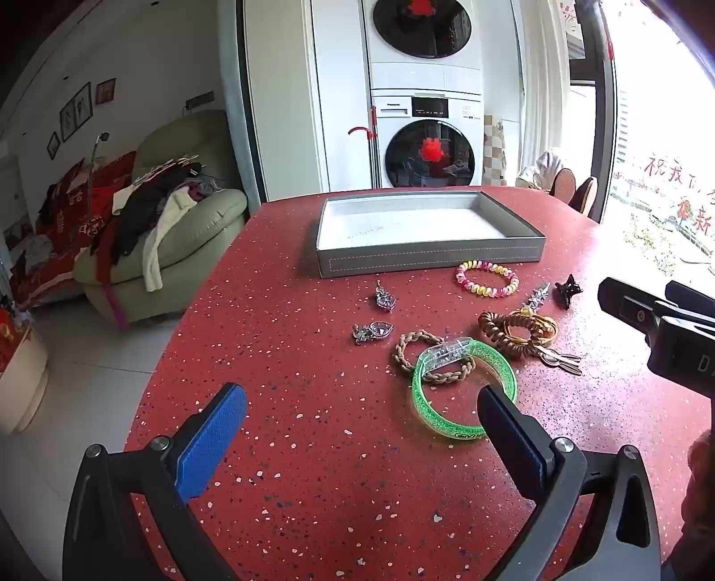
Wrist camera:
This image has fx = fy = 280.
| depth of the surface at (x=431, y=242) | 0.284m |
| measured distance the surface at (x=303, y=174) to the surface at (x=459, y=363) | 1.120m |
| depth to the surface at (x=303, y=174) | 1.079m |
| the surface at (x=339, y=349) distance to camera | 0.223m |
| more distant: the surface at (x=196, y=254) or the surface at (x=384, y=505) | the surface at (x=196, y=254) |
